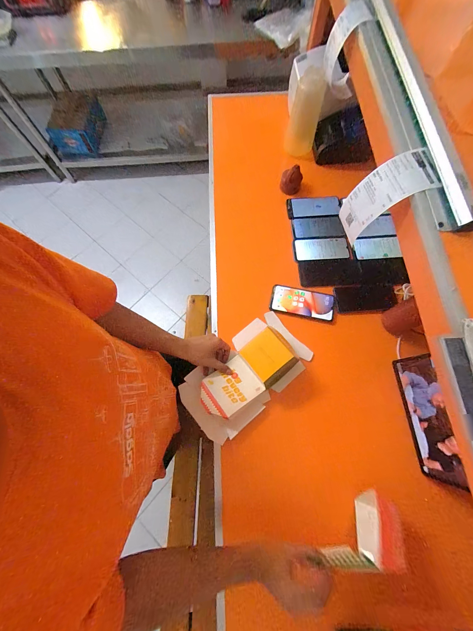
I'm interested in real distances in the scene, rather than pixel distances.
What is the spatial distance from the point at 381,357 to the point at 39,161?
7.072ft

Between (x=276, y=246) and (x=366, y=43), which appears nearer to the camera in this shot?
(x=366, y=43)

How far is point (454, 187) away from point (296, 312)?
38.8 cm

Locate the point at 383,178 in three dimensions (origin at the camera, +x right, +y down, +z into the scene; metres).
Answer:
(0.239, -0.223, 0.400)

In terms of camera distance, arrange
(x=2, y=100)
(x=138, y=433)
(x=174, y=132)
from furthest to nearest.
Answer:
(x=174, y=132), (x=2, y=100), (x=138, y=433)

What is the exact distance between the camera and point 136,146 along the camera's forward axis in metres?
1.738

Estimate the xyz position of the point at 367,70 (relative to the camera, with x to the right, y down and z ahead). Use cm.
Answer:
(29.1, -54.6, 55.0)

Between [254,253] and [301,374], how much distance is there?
25.68 inches

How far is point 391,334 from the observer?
63.8 centimetres

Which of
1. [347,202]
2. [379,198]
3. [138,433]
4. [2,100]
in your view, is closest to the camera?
[138,433]

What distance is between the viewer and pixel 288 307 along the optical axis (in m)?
0.664

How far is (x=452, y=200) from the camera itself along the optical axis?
1.121 ft

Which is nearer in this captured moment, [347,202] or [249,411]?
[347,202]

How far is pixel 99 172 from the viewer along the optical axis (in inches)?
68.15

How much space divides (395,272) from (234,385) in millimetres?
544

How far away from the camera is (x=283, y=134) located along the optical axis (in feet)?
3.580

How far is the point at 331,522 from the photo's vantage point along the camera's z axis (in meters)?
0.497

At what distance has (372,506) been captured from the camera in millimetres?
500

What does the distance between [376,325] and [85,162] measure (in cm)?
200.1

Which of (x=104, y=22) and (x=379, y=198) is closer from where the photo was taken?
(x=379, y=198)

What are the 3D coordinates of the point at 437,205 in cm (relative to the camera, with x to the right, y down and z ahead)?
(29.0, -15.8, 35.5)

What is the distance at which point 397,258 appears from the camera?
0.679m

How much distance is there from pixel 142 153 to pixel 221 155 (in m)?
0.809
